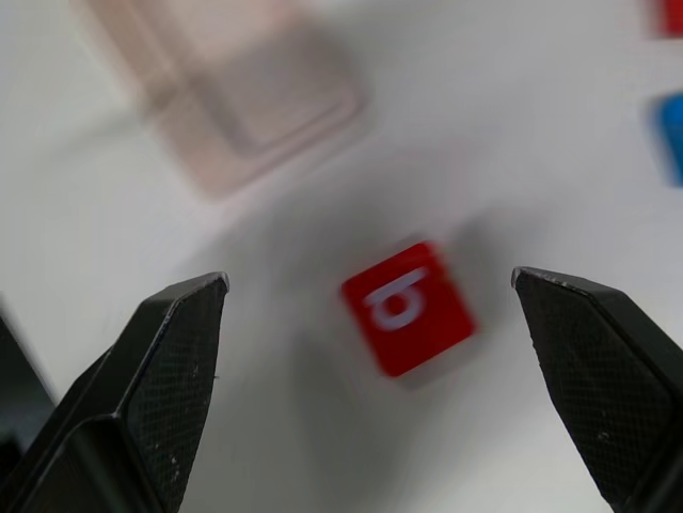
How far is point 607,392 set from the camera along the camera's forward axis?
0.07 m

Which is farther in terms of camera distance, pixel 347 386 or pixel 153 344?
pixel 347 386

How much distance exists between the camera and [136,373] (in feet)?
0.20

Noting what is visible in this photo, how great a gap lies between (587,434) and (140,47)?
158 mm

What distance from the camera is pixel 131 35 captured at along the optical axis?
0.13 metres

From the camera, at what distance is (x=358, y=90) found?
0.465 feet

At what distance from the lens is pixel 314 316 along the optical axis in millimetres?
129

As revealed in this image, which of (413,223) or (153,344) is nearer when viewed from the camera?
(153,344)

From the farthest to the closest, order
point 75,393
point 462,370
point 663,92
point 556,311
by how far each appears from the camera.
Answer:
point 663,92, point 462,370, point 556,311, point 75,393

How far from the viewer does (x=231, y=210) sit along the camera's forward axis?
132 millimetres

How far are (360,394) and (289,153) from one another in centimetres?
7.8

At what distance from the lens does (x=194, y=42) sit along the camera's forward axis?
5.33 inches

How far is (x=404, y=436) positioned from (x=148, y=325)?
88 millimetres

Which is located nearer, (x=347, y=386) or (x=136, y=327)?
(x=136, y=327)

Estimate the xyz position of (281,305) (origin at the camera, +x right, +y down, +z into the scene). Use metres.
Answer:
(-0.017, 0.015, 0.129)

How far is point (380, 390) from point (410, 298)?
29 mm

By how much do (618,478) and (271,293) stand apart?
9.4 centimetres

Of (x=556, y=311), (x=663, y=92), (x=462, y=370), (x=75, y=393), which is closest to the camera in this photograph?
(x=75, y=393)

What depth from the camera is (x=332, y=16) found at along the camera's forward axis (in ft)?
0.47

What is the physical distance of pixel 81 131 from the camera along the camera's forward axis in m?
0.13

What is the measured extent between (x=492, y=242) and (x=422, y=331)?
39 mm

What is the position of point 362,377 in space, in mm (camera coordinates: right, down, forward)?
(8, 37, 128)

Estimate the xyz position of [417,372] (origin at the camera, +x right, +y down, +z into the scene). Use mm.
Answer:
(25, 36, 128)
